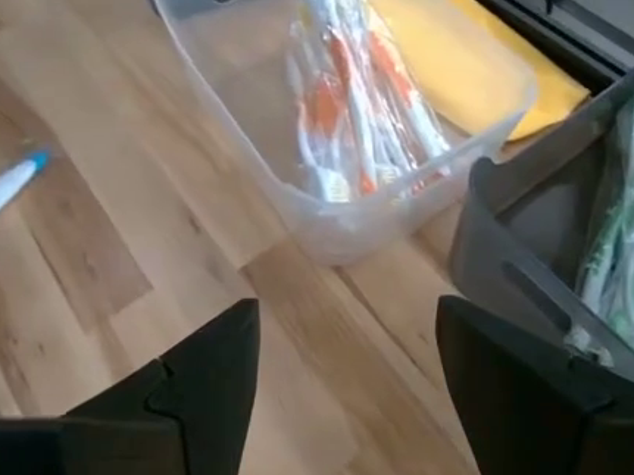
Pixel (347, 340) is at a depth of 25.5cm.
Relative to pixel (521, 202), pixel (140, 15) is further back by 8.6cm.
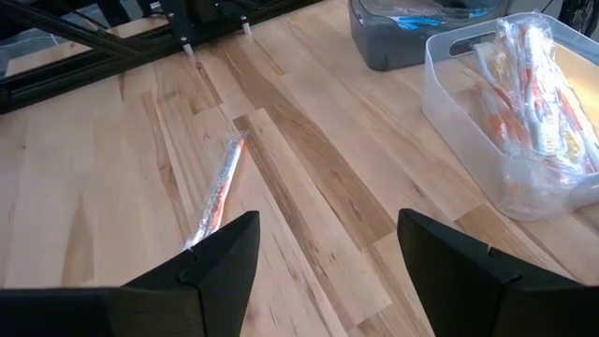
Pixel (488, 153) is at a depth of 26.5cm.
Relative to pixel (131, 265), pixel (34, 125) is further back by 15.3cm.
